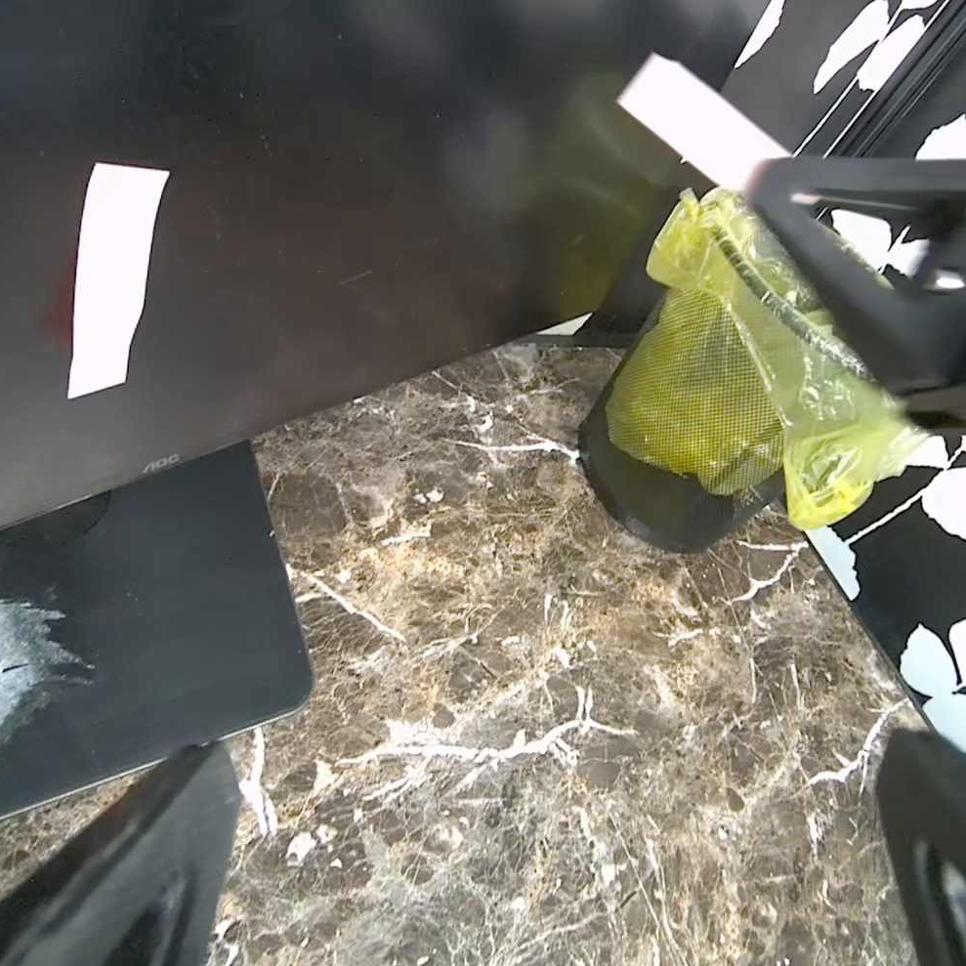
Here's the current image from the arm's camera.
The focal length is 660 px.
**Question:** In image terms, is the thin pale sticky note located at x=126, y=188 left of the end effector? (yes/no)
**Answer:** Yes.

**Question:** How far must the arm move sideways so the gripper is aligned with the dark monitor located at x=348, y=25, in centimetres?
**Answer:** 6.0 centimetres to the left.

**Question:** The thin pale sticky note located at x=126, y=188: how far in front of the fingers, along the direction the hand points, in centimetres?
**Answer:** 13.2 centimetres.

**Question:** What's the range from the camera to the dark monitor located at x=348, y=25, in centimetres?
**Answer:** 19.9 centimetres.

